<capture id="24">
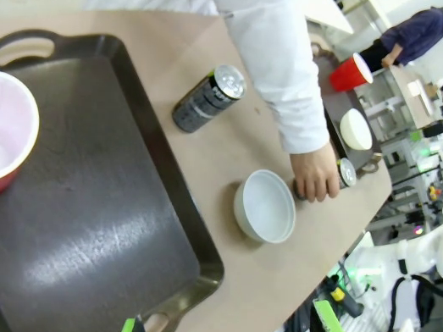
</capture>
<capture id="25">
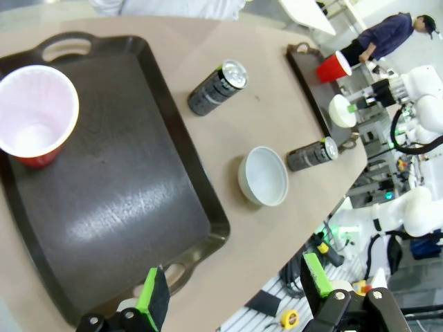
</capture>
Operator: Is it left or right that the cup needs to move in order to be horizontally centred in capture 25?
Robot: Right.
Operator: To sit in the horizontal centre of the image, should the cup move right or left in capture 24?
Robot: Left.
